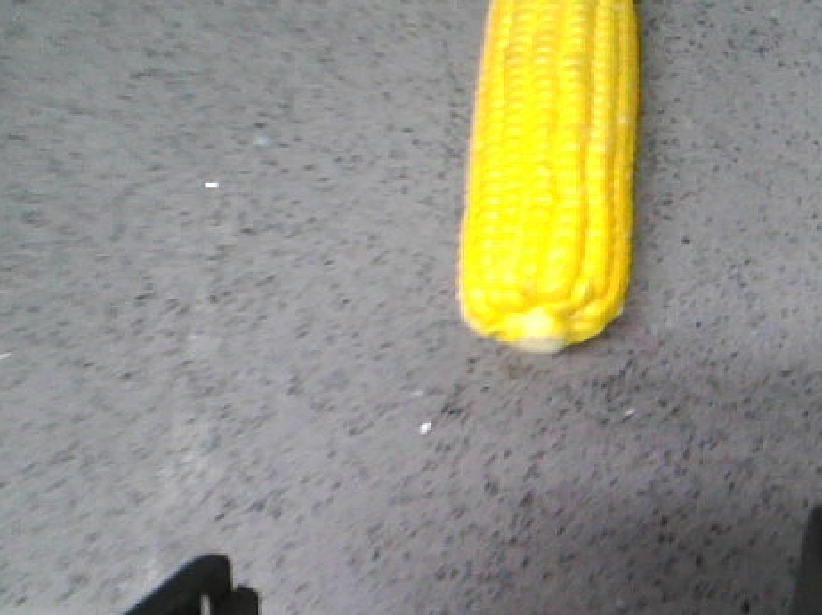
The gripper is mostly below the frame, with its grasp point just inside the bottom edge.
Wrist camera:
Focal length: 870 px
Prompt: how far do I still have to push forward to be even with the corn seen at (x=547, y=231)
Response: 136 millimetres more.

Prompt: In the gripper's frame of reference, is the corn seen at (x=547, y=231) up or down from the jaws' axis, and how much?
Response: Move 24 millimetres up.

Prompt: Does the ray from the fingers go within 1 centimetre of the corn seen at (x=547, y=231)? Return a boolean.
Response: False

